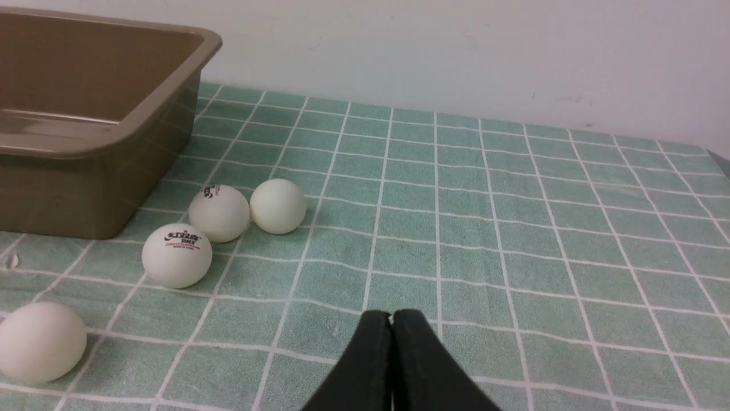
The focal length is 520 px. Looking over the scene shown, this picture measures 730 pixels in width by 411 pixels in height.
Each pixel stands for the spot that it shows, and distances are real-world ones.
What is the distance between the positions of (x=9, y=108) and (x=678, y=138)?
0.699 m

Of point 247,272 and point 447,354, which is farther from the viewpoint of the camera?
point 247,272

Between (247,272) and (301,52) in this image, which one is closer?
(247,272)

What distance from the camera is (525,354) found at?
31.6cm

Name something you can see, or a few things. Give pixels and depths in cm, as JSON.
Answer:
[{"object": "table tennis ball", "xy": [34, 342], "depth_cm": 25.4}]

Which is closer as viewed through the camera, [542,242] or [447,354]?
[447,354]

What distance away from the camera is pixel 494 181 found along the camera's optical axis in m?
0.480

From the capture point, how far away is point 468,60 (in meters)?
0.555

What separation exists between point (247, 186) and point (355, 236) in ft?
0.358

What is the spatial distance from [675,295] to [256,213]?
30.7 centimetres

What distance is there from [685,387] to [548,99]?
352 millimetres

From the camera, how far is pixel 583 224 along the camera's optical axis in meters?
0.435

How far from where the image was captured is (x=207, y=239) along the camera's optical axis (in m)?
0.331

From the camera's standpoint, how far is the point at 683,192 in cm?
49.5

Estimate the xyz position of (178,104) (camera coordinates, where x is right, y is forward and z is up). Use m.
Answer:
(-0.158, 0.416, 0.089)

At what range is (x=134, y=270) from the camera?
34.3 centimetres

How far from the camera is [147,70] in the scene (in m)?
0.476

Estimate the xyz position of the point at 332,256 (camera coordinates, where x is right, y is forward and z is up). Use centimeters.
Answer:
(-3.2, 37.4, -3.0)
